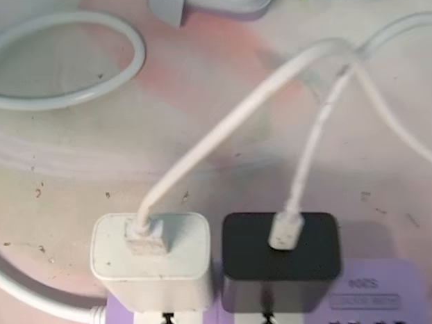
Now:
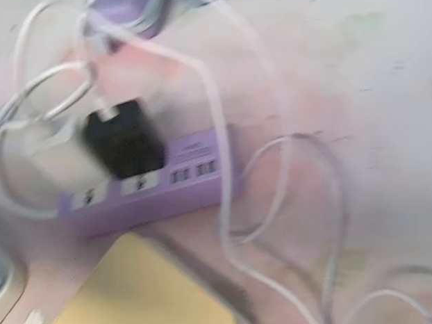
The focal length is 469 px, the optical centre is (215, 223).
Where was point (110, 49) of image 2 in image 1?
[182, 15]
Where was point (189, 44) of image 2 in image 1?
[313, 55]
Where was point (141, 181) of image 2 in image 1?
out of view
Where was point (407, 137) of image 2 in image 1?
out of view
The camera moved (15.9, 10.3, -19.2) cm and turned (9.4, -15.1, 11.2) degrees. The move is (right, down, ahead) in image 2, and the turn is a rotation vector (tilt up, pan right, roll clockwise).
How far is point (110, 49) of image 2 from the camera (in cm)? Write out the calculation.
In image 1: (182, 15)
Lens distortion: small, but non-square pixels can throw off triangulation
Estimated depth ≈ 52.8 cm
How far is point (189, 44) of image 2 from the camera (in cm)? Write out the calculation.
In image 1: (313, 55)
Lens distortion: small, but non-square pixels can throw off triangulation
Estimated depth ≈ 49.5 cm
